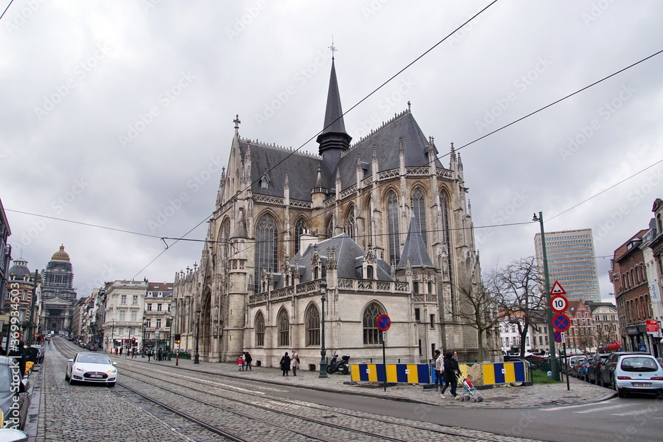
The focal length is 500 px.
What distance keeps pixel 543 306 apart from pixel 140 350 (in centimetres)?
6558

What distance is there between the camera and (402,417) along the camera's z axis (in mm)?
11734

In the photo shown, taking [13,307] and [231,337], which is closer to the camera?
[231,337]

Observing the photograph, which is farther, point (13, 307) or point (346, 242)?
point (13, 307)

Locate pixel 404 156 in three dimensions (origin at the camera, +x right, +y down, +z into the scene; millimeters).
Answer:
(6400, -5728, 44062)

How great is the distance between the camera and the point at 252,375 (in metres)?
27.4

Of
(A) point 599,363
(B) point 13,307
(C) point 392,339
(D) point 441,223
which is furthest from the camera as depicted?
(B) point 13,307

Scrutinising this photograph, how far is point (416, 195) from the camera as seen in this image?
1731 inches

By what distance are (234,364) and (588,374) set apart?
27.4 m

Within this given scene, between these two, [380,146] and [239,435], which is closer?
[239,435]

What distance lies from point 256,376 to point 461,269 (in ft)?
71.1

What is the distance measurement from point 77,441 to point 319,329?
2265 cm

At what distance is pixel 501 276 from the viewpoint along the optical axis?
34.8 metres

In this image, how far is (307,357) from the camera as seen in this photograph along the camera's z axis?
31328mm

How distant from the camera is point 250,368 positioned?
109 ft

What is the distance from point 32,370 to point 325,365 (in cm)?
1607

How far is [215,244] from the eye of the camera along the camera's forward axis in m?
54.0

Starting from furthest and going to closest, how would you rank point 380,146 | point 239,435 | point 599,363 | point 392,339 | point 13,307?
point 13,307, point 380,146, point 392,339, point 599,363, point 239,435

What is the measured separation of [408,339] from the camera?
32.0 meters

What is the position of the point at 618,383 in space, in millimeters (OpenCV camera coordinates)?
(8856, 5017, 15438)

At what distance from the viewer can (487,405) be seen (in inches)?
536

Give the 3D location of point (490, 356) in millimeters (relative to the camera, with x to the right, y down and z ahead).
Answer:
(12950, 11038, 40594)

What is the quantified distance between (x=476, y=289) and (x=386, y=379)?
2483 centimetres
